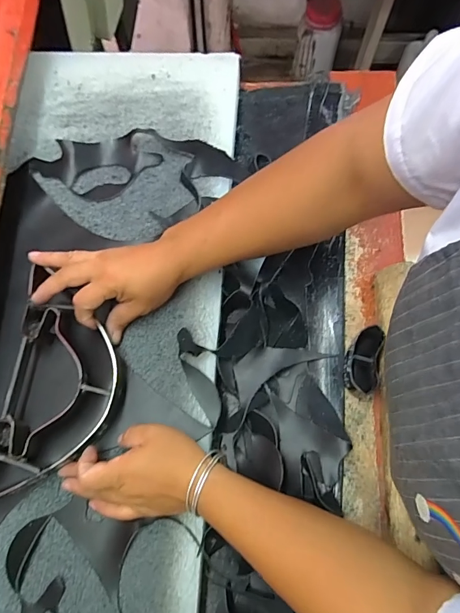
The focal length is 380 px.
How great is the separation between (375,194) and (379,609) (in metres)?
0.342

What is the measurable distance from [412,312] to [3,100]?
0.495 meters

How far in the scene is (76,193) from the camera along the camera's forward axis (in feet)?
1.683

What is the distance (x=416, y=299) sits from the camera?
271mm

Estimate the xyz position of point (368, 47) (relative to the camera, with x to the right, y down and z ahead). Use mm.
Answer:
(602, -1091, 1939)

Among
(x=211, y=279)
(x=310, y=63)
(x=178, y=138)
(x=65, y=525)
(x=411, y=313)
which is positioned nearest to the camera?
(x=411, y=313)

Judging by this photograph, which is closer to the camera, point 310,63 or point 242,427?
point 242,427

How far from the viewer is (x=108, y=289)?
15.46 inches

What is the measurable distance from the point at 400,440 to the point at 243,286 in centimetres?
26.3

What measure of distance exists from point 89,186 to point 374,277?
14.60 inches

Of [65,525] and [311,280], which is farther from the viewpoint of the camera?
[311,280]

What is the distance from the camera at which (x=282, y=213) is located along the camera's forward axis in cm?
39.4

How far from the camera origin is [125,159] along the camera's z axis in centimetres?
52.6

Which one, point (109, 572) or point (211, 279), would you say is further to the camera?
point (211, 279)

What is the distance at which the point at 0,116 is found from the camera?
0.470 metres

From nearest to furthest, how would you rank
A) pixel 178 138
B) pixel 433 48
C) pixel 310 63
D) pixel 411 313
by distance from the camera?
1. pixel 411 313
2. pixel 433 48
3. pixel 178 138
4. pixel 310 63

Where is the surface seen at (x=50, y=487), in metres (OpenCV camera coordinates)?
(-0.192, 0.194, 0.373)

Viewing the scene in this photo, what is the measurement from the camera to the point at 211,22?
1.809 metres

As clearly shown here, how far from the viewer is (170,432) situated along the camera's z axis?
13.79 inches

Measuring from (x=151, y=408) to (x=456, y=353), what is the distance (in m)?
0.296

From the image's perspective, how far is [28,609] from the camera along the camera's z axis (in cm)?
32.7

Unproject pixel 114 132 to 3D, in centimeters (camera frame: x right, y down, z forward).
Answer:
(-15.2, -21.8, 55.0)

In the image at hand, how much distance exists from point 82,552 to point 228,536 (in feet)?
0.540
